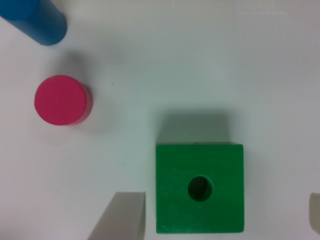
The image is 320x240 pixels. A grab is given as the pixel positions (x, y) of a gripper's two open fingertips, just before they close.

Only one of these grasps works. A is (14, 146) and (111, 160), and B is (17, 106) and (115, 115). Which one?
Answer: B

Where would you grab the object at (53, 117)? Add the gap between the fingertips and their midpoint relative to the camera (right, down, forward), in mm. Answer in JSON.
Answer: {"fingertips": [[58, 139], [77, 65]], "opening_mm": 57, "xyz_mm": [-69, -12, 229]}

